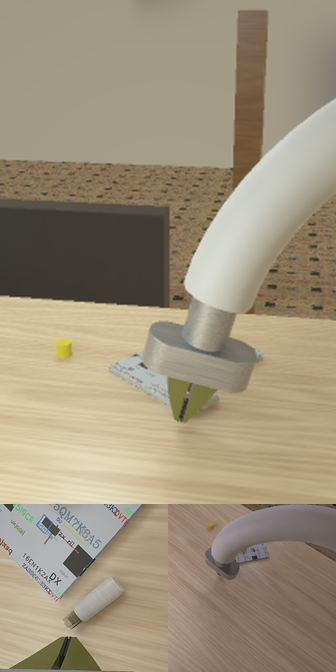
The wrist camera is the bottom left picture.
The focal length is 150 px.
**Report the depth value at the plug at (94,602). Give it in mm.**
113

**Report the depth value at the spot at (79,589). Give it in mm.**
129

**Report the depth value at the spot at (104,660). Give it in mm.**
133

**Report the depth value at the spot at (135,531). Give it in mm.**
107

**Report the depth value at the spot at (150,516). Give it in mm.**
103

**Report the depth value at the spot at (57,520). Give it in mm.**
115

